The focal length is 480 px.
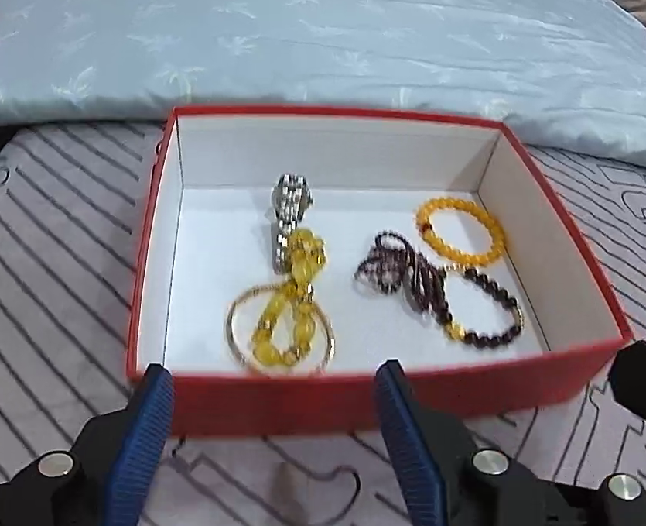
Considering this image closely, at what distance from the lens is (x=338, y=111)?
0.958 feet

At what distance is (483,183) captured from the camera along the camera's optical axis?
1.134 ft

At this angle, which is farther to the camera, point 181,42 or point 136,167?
point 181,42

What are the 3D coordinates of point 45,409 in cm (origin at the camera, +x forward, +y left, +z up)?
(19.6, 13.4, -7.3)

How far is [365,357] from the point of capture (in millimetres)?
248

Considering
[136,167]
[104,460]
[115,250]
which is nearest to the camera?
[104,460]

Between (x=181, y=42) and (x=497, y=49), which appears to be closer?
(x=181, y=42)

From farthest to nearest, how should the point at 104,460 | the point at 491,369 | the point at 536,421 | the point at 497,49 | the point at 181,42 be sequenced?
the point at 497,49, the point at 181,42, the point at 536,421, the point at 491,369, the point at 104,460

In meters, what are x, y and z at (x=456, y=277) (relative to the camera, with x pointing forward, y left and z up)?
(0.293, -0.085, -0.010)

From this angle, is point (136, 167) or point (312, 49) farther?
point (312, 49)

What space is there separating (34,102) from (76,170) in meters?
0.079

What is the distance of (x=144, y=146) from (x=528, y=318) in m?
0.299

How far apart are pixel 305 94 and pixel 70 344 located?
0.816 ft

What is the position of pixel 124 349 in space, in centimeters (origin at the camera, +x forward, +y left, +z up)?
(22.8, 10.2, -4.6)

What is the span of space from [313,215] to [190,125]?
9.9cm

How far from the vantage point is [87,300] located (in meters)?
0.243

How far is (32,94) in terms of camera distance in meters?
0.315

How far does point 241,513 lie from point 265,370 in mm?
74

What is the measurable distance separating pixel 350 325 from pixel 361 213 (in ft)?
0.301

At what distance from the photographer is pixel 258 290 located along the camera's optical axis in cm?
26.6

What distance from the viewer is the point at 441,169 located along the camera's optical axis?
13.15 inches

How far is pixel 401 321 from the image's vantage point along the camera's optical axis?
0.267 metres

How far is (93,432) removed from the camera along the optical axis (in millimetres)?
85
